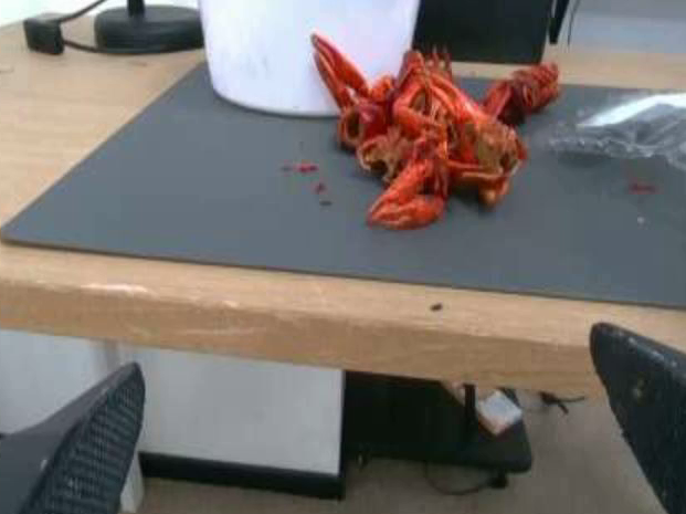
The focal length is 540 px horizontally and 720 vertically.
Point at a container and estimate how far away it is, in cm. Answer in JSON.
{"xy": [262, 1], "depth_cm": 41.8}
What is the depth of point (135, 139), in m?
0.408
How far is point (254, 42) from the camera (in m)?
0.437
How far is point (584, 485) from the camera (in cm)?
125.2
